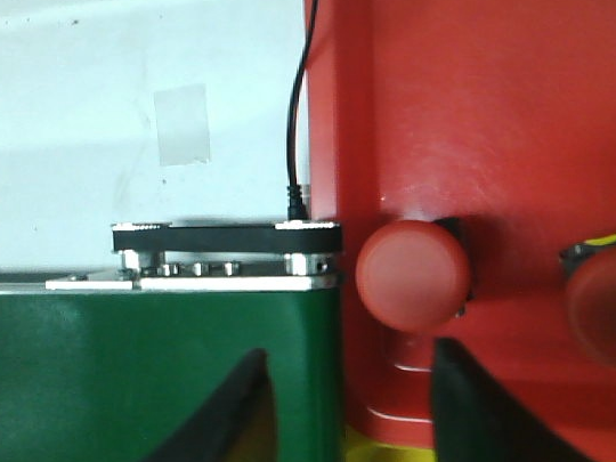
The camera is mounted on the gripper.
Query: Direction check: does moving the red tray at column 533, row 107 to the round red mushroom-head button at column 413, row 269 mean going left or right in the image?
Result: left
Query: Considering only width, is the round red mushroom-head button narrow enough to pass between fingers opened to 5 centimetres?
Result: yes
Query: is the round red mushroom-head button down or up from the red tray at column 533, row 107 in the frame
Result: down
